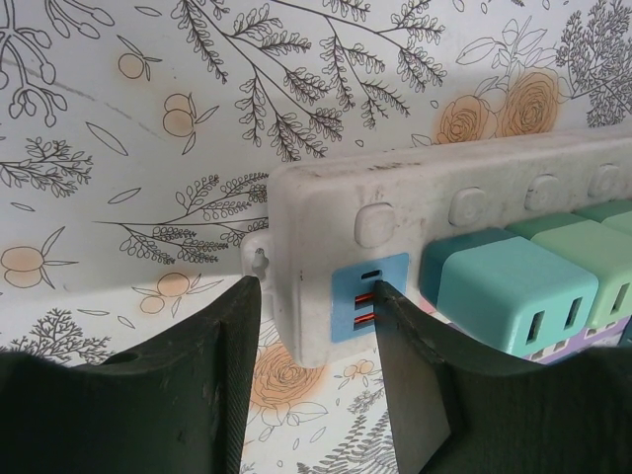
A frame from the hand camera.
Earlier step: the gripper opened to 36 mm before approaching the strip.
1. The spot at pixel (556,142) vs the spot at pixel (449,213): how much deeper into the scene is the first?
Approximately 0.023 m.
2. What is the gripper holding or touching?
Its dark fingertip is at the blue slotted face of the white strip, and nothing is clearly gripped.
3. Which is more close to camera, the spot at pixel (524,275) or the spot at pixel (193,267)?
The spot at pixel (524,275) is closer.
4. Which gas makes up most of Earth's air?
Nitrogen.
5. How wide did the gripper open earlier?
It opened to 36 mm.
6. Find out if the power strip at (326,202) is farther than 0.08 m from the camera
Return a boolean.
True
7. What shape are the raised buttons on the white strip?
They are roughly square with rounded corners.
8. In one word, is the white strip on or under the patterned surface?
On.
